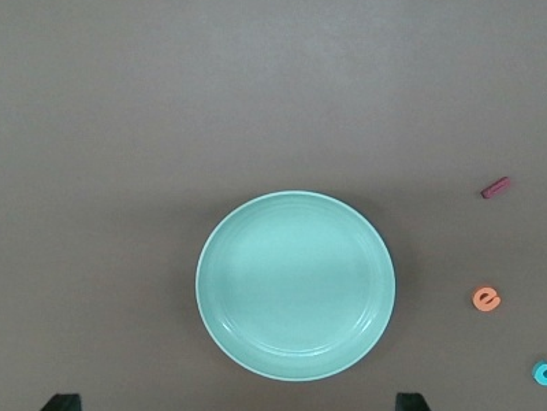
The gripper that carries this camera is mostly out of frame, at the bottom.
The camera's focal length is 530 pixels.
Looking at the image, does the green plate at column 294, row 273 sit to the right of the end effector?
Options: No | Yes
Yes
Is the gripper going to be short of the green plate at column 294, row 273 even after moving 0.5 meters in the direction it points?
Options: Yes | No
No
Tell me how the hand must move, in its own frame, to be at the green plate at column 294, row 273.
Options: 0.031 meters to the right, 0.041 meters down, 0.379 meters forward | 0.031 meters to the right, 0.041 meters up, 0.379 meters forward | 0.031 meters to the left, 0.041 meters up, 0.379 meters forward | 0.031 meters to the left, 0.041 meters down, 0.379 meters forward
0.031 meters to the right, 0.041 meters down, 0.379 meters forward
